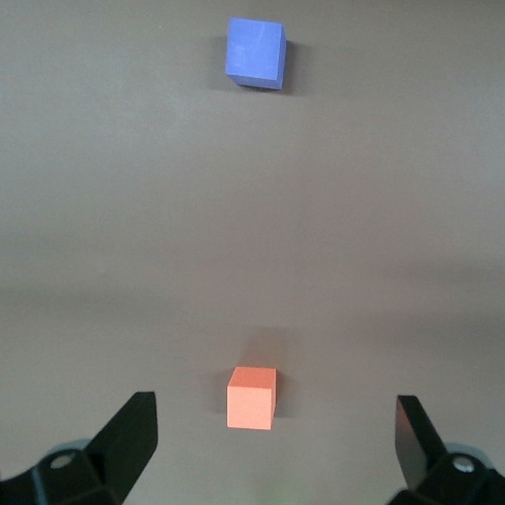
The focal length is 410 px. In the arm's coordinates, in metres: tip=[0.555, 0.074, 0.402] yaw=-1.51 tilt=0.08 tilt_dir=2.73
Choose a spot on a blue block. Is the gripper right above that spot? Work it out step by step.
Blue block: at (256, 42)
Going straight down, the gripper lands at: (306, 242)
Offset right in the image ≈ -0.053 m
Offset up in the image ≈ 0.237 m
Image right, in the arm's axes = (cos(yaw), sin(yaw)) = (cos(-1.51), sin(-1.51)) = (0.061, -0.998)
Image up, in the arm's axes = (-sin(yaw), cos(yaw)) = (0.998, 0.061)
Move = offset right · image right + offset up · image up = -0.053 · (0.061, -0.998) + 0.237 · (0.998, 0.061) = (0.233, 0.067) m
New position = tip + move = (0.555, 0.074) + (0.233, 0.067) = (0.788, 0.141) m
Distance to move = √(0.233² + 0.067²) = 0.242 m
Lined up (within 0.02 m)? 0.242 ≥ 0.02, so no
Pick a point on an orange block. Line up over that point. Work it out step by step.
Orange block: at (251, 388)
Going straight down, the gripper lands at: (306, 242)
Offset right in the image ≈ -0.076 m
Offset up in the image ≈ -0.193 m
Image right, in the arm's axes = (cos(yaw), sin(yaw)) = (cos(-1.51), sin(-1.51)) = (0.061, -0.998)
Image up, in the arm's axes = (-sin(yaw), cos(yaw)) = (0.998, 0.061)
Move = offset right · image right + offset up · image up = -0.076 · (0.061, -0.998) + (-0.193) · (0.998, 0.061) = (-0.197, 0.064) m
New position = tip + move = (0.555, 0.074) + (-0.197, 0.064) = (0.358, 0.138) m
Distance to move = √((-0.197)² + 0.064²) = 0.207 m
Lined up before the move (within 0.02 m)? 0.207 ≥ 0.02, so no
